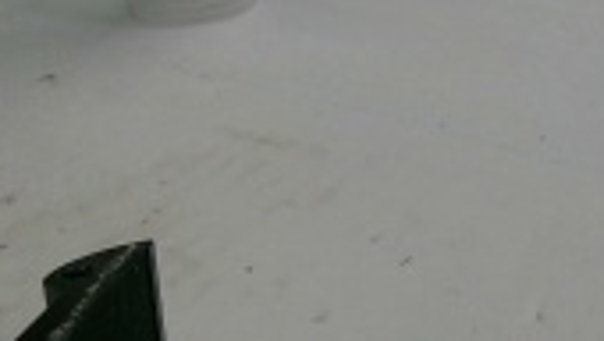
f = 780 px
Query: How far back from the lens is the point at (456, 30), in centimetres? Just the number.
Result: 37.8
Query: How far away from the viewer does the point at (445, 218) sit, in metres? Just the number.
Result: 0.234
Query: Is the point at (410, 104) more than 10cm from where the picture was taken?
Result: Yes.
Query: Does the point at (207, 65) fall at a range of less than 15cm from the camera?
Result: No.
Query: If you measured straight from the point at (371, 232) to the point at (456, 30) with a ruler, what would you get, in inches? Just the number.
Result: 7.1
